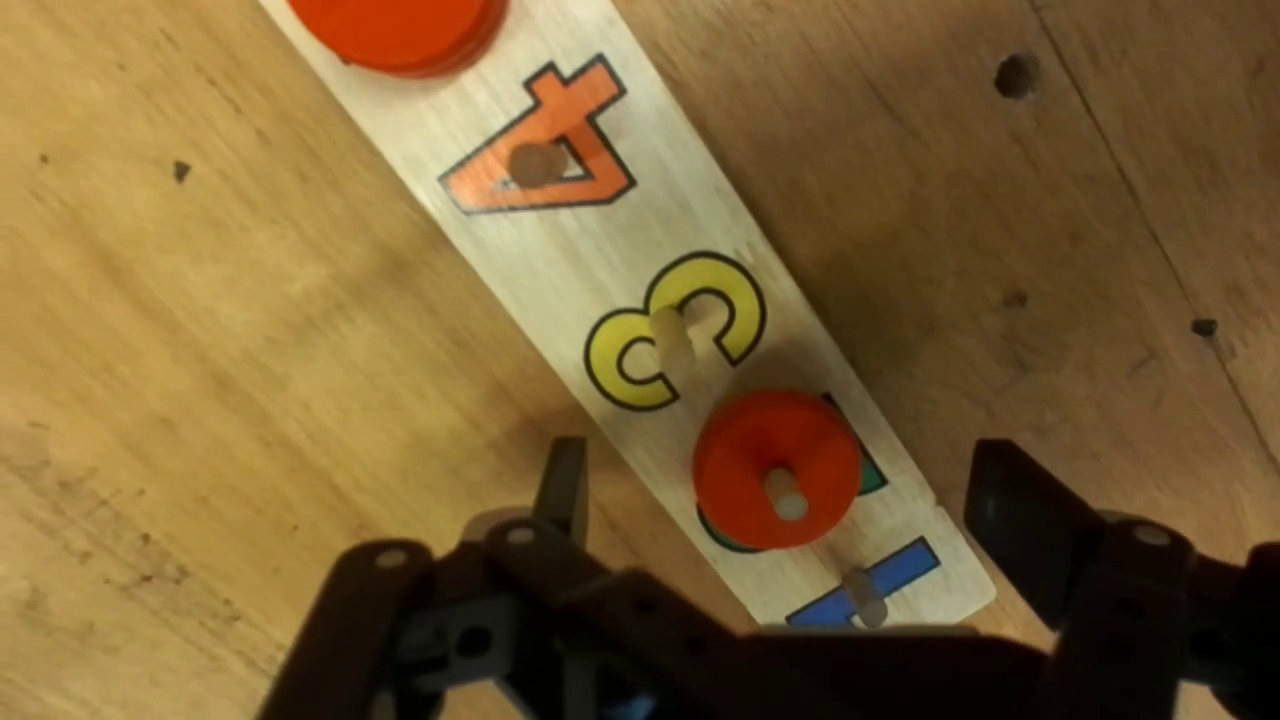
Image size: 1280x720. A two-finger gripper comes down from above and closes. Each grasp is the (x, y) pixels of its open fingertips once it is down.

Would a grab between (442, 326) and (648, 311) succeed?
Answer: No

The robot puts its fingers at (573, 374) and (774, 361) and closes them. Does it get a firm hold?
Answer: No

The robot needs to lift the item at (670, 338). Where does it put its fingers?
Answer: [[585, 350], [756, 322]]

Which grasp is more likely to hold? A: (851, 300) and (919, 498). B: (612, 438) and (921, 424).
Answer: B

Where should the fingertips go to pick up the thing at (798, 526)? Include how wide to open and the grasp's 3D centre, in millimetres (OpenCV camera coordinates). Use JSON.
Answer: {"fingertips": [[652, 499], [886, 396]], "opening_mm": 60, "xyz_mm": [29, 20, 173]}

